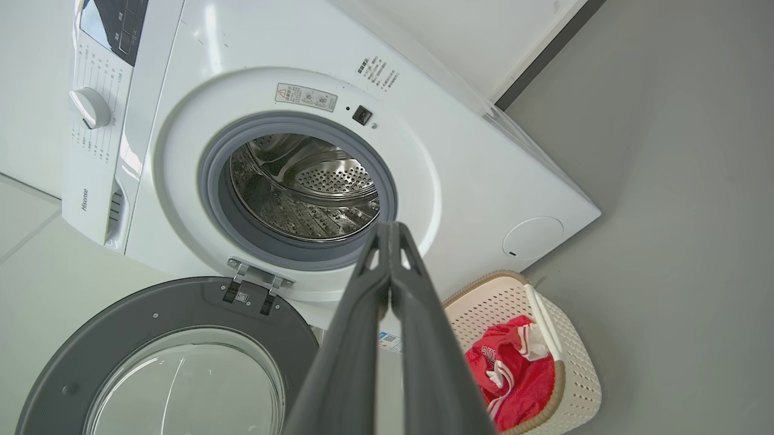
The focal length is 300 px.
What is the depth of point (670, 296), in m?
0.415
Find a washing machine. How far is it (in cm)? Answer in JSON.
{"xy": [262, 127], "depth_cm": 43.3}
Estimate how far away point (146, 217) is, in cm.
52.3
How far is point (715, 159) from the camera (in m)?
0.436
